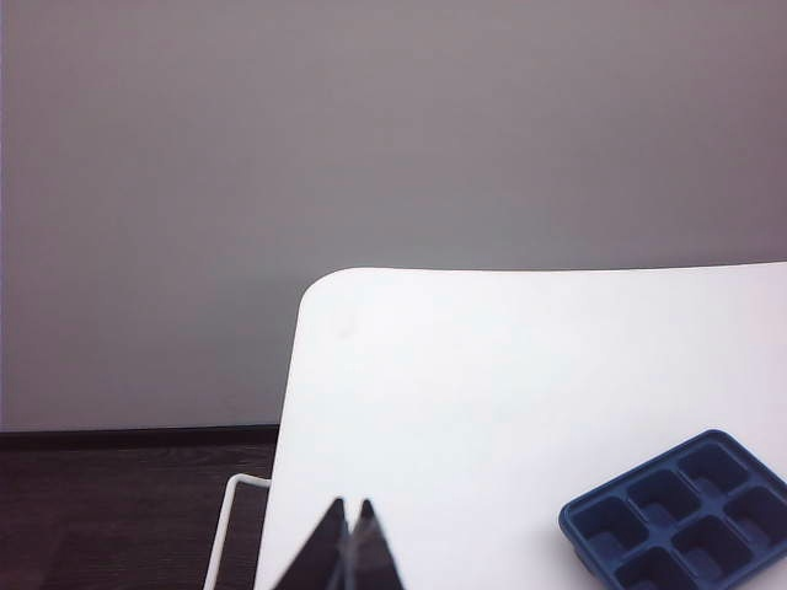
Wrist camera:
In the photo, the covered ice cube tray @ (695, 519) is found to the right of the gripper.
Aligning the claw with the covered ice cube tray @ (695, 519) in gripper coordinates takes 15 centimetres right and 15 centimetres down.
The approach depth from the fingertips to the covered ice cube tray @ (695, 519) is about 13 centimetres.
